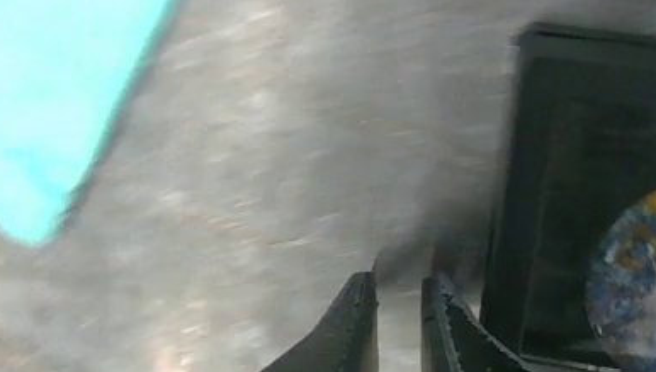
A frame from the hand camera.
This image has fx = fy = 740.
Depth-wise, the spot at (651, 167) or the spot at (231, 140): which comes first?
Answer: spot at (651, 167)
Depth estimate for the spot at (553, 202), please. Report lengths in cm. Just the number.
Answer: 13.2
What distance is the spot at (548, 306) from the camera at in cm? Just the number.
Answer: 13.9
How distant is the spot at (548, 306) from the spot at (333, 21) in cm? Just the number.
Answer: 6.8
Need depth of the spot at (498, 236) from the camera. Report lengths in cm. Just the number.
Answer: 13.1
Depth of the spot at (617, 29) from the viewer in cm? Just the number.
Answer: 12.0
